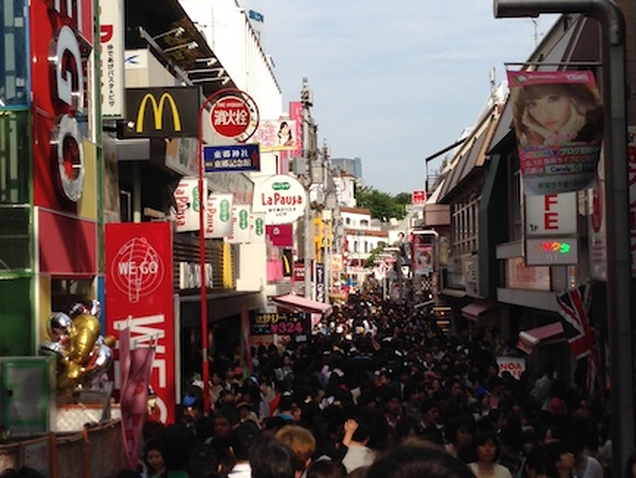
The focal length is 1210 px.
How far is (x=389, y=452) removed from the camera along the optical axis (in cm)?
376

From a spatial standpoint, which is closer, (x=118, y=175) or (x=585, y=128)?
(x=585, y=128)

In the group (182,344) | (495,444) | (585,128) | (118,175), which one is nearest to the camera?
(495,444)

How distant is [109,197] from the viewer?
20875mm

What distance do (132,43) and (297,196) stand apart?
10733mm

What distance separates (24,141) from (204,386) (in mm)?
6770

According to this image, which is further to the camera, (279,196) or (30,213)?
(279,196)

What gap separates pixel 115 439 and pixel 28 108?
13.6ft

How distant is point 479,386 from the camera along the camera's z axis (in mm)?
21912

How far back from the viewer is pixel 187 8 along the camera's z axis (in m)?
52.4

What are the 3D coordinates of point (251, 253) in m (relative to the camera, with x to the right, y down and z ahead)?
(-2.03, 0.45, 37.28)

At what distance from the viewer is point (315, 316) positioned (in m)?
48.2

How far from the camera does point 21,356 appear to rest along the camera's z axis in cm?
1436

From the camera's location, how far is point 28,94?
14.4 m

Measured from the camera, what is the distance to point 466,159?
1686 inches

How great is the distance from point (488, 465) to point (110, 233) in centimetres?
998

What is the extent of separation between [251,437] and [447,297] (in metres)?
47.4

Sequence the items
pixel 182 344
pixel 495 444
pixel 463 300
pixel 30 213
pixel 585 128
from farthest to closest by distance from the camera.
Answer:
pixel 463 300, pixel 182 344, pixel 30 213, pixel 585 128, pixel 495 444

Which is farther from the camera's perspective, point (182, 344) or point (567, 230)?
point (182, 344)

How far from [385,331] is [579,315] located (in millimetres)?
36789

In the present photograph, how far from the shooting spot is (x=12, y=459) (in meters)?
9.35

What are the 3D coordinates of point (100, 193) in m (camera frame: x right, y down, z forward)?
(-3.23, -0.67, 18.06)

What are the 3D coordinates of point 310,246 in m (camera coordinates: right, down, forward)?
(-0.43, 0.43, 70.90)
